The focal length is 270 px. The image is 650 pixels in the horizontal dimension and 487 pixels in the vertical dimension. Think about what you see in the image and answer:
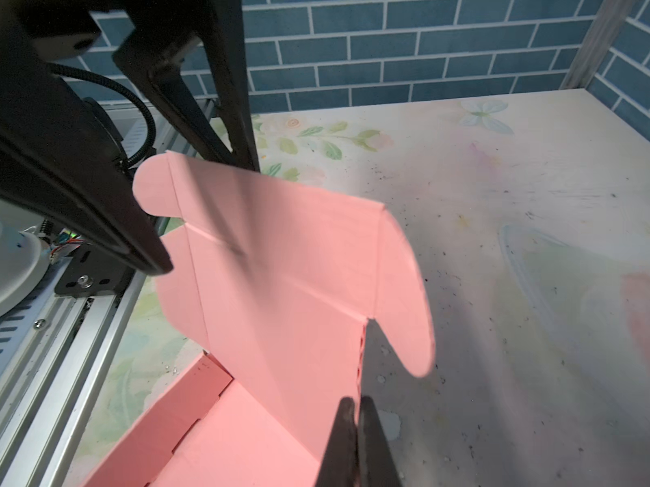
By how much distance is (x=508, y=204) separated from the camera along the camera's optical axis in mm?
339

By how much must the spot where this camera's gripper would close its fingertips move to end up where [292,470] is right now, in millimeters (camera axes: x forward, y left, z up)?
(109, 32, -103)

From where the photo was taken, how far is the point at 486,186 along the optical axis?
0.36m

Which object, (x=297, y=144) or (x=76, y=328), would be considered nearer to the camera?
(x=76, y=328)

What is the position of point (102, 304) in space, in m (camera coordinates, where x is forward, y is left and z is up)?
(0.317, 0.235, -0.061)

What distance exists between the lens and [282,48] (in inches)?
20.32

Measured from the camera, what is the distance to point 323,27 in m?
0.49

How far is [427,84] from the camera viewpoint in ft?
1.82

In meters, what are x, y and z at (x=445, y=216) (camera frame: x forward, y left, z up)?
(0.338, -0.155, 0.031)

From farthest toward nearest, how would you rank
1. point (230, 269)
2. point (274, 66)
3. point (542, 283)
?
point (274, 66) → point (542, 283) → point (230, 269)

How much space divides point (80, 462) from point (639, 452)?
0.43m

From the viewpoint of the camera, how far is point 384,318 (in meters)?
0.09

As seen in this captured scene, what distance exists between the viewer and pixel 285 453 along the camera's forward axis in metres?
0.21

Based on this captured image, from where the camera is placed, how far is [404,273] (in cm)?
7.8

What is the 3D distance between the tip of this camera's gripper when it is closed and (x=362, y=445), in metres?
0.02

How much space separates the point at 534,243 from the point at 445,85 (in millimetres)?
397

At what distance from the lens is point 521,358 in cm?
22.8

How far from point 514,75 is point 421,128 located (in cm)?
27.7

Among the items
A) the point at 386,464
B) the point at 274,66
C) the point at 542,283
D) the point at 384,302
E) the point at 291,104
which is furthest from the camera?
the point at 291,104

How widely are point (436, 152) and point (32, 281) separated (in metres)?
0.52

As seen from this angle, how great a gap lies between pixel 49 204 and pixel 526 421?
11.94 inches

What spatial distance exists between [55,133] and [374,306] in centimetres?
9.2

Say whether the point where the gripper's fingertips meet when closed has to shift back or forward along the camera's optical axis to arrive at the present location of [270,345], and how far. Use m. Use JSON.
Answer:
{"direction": "forward", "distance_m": 0.058}

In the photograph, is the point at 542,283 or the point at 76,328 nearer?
the point at 542,283

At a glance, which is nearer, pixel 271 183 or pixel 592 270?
pixel 271 183

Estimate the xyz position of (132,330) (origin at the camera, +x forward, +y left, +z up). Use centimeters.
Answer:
(29.4, 19.1, -8.2)

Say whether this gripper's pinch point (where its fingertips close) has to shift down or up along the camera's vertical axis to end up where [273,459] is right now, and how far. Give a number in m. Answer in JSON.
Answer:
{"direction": "down", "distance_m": 0.099}
